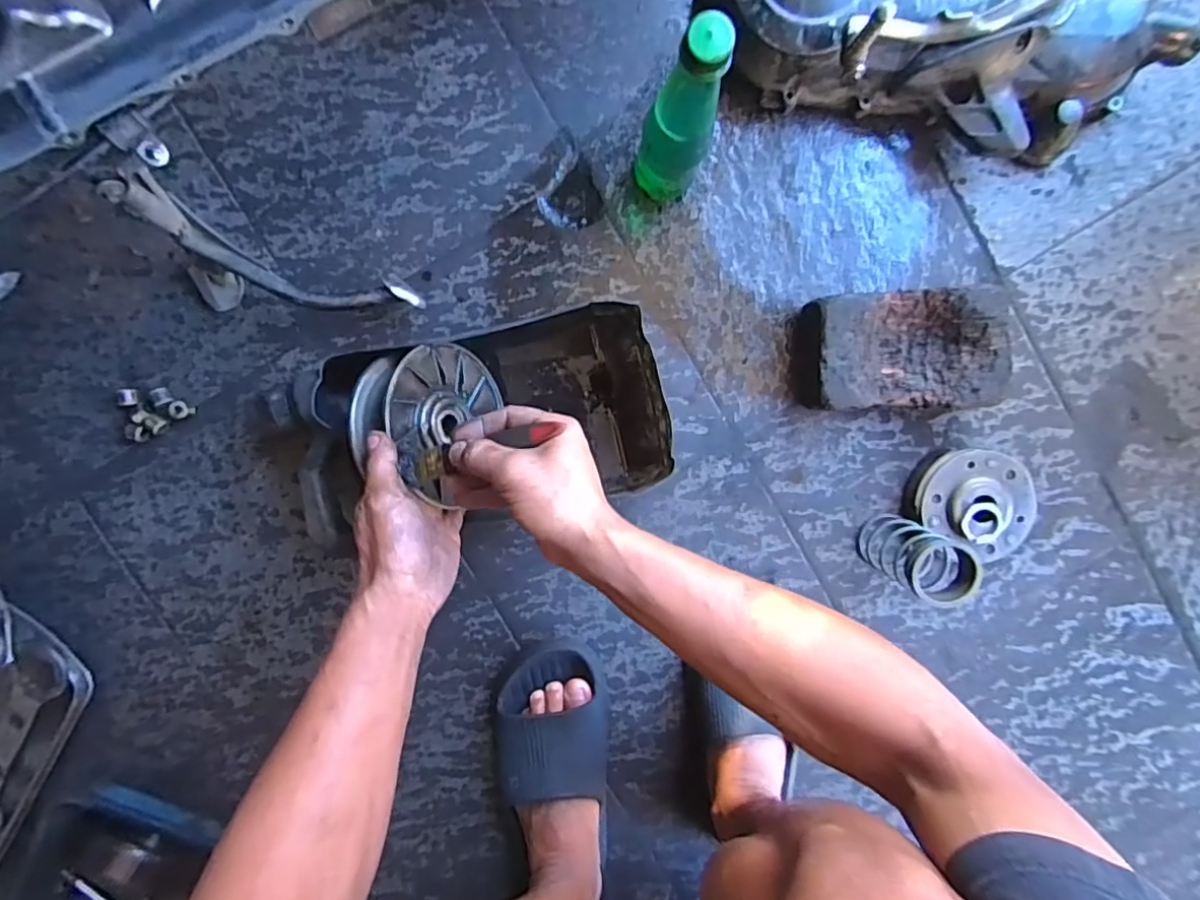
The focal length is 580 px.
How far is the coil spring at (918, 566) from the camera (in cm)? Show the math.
Endpoints: (857, 532), (979, 588)
Real size ≈ 12.6 cm
Apparent size = sqrt((979 - 857)^2 + (588 - 532)^2) = 134 px
Distance = focal length * real size / apparent size = 580 * 12.6 / 134 = 54.5 cm
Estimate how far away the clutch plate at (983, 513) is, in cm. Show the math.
Endpoints: (913, 506), (1037, 506)
Real size ≈ 12.3 cm
Apparent size = 1037 - 913 = 124 px
Distance = focal length * real size / apparent size = 580 * 12.3 / 124 = 57.5 cm
